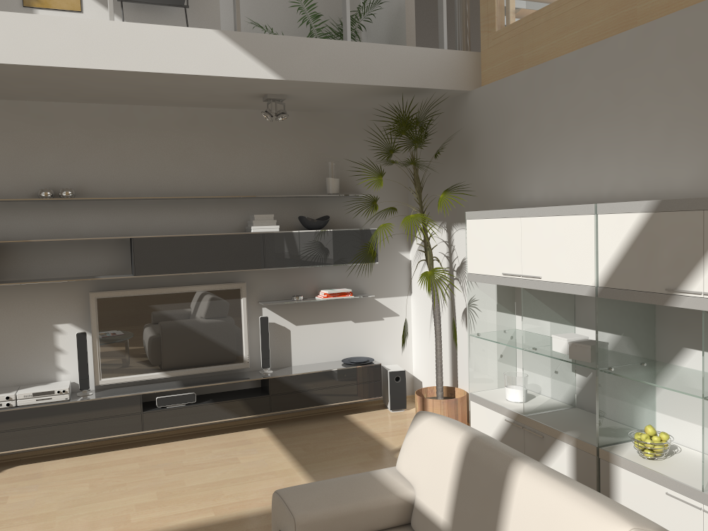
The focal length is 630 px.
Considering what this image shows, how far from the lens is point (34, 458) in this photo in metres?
4.75

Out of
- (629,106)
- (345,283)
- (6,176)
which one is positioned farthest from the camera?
(345,283)

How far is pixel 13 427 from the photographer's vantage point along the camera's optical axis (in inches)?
176

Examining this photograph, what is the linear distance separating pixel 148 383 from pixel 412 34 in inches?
155

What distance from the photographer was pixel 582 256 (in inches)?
129

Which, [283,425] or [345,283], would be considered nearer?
[283,425]

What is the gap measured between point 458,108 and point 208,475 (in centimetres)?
335

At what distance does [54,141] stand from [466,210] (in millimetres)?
3227

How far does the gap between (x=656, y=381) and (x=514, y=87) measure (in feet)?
7.53

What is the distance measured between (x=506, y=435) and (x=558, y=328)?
757 millimetres

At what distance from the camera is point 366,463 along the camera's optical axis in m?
4.45

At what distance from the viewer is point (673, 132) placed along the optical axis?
3.19 m

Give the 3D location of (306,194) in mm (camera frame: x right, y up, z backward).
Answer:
(-425, 628, -5538)

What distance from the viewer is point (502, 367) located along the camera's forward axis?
176 inches

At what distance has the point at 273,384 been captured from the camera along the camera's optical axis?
5.19 m

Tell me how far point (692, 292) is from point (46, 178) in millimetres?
4383

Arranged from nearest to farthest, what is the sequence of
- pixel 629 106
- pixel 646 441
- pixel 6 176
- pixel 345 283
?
pixel 646 441
pixel 629 106
pixel 6 176
pixel 345 283

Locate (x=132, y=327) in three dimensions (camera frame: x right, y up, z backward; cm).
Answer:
(-175, -49, -495)

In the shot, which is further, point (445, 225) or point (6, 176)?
point (445, 225)

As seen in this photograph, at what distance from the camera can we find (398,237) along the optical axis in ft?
19.4

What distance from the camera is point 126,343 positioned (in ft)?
16.2

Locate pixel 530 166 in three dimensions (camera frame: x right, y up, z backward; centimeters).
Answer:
(119, 67, -424)

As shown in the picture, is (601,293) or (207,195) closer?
(601,293)
